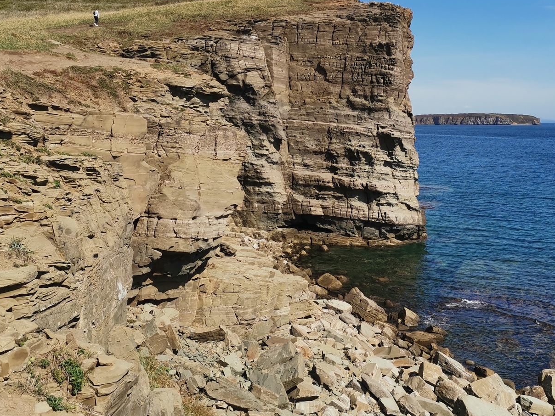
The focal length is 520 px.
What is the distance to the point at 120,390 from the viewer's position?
33.5ft

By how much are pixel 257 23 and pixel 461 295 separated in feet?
82.9

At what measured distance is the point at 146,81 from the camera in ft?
89.7

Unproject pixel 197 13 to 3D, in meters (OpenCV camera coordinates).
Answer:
(-6.64, -16.35, 43.70)

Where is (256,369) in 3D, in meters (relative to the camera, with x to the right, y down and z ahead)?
(-0.58, 5.08, 17.15)

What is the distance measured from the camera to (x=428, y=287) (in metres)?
32.1

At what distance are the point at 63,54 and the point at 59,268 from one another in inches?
761

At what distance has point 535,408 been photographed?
18.9m

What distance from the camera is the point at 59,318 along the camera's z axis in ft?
39.1

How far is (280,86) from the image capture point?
4056cm

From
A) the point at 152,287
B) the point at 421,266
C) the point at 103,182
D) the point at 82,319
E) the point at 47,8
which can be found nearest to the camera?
the point at 82,319

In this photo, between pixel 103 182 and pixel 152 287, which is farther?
pixel 152 287

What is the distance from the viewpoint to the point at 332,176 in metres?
40.1

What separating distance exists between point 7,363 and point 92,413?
5.08 feet

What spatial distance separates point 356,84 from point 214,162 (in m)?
20.4

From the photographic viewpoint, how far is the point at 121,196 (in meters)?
17.6

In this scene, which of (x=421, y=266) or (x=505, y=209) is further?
(x=505, y=209)

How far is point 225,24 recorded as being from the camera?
4045cm

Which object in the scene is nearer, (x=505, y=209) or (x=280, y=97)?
(x=280, y=97)

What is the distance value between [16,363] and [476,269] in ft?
102

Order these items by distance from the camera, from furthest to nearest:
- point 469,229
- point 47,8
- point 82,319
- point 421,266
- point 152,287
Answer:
1. point 47,8
2. point 469,229
3. point 421,266
4. point 152,287
5. point 82,319

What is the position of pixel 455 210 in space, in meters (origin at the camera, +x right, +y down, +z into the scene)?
(18.35, 0.31, 51.81)

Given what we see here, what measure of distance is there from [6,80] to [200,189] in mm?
7759
